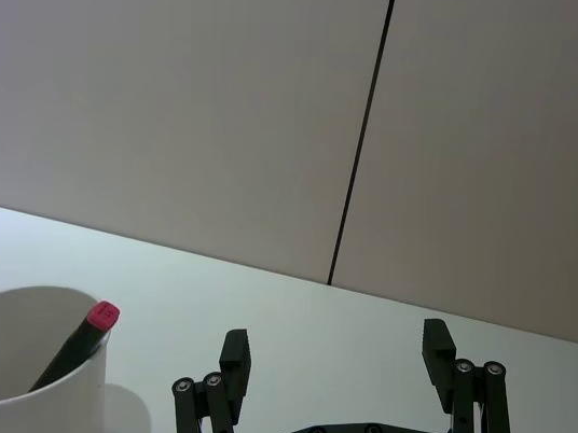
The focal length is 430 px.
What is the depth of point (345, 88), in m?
0.377
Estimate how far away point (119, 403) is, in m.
0.325
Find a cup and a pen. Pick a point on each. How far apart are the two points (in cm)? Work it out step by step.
Cup: at (37, 417), depth ~ 21.2 cm
Pen: at (78, 339), depth ~ 21.6 cm
Difference across the image ~ 4.2 cm
Depth difference = 21.6 - 21.2 = 0.4 cm
Distance = sqrt(difference across the image**2 + depth difference**2) = sqrt(4.2**2 + 0.4**2) = 4.2 cm
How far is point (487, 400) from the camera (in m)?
0.141
